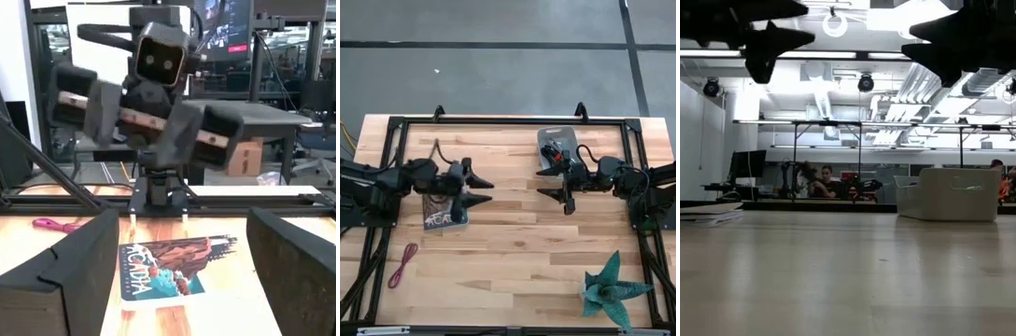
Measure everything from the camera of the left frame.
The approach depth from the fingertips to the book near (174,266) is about 28 centimetres.
